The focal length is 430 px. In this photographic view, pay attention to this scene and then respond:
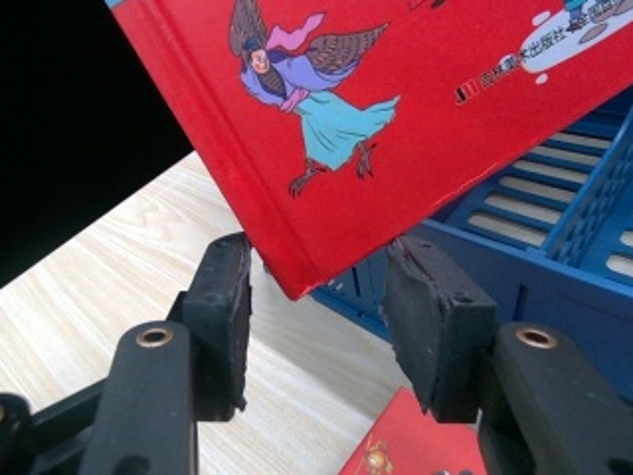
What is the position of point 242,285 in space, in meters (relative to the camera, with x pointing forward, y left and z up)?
(0.080, 0.014, -0.009)

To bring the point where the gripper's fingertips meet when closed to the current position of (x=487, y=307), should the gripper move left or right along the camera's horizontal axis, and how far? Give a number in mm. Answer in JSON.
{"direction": "right", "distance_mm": 28}

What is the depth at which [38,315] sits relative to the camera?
316 millimetres

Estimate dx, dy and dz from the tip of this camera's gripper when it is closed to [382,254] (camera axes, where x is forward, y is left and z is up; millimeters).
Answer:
(95, -32, -2)

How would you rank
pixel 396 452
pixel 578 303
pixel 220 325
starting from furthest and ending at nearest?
1. pixel 396 452
2. pixel 578 303
3. pixel 220 325

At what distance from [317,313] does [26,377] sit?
0.201m

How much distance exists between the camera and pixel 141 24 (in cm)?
7.7

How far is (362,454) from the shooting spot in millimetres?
181

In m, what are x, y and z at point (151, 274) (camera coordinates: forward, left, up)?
(0.327, 0.130, -0.029)

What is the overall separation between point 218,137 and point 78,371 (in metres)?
0.257

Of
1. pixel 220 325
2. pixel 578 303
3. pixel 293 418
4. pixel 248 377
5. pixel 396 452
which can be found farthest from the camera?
pixel 248 377

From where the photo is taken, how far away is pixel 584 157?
337 millimetres

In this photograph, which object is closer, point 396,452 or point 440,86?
point 440,86

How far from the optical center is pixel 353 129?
8.8 cm

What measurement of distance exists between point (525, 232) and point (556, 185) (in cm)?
5.3

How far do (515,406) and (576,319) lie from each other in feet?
0.374

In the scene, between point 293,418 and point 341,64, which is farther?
point 293,418

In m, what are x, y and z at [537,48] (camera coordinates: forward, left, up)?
(0.089, -0.044, 0.038)

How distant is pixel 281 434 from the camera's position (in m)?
0.220

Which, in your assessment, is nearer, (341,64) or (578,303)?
(341,64)

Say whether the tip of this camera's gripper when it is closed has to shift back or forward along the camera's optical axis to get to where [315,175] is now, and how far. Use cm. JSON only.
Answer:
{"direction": "back", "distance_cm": 2.4}

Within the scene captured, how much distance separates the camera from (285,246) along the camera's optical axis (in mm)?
91

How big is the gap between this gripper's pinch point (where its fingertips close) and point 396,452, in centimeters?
11.0

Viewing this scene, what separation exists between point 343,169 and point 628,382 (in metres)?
0.143

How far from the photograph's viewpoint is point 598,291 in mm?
144

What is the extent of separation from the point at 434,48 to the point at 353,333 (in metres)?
0.195

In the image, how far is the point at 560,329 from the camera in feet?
0.541
